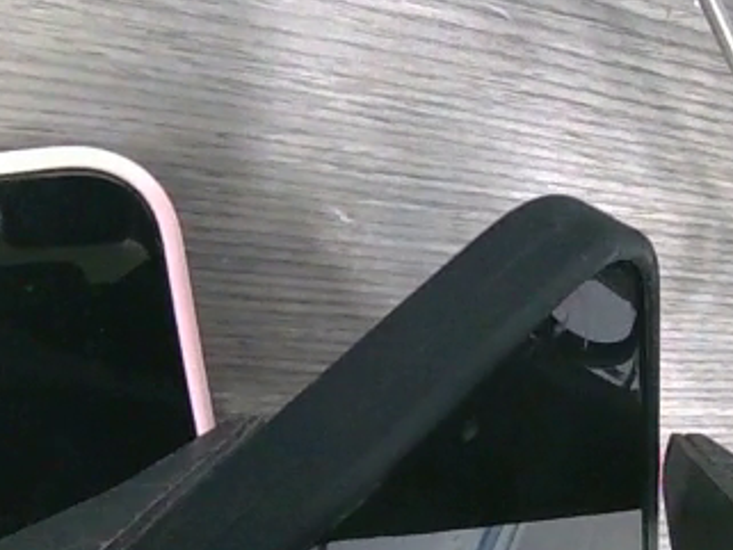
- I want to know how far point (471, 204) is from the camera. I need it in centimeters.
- Depth: 17.4 centimeters.
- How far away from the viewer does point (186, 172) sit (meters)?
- 0.155 meters from the camera.
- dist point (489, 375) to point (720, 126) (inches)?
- Best guess: 5.1 inches.
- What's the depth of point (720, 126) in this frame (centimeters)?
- It's 19.2 centimeters away.
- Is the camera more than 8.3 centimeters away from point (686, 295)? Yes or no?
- yes
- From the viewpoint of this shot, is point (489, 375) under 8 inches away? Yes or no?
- yes
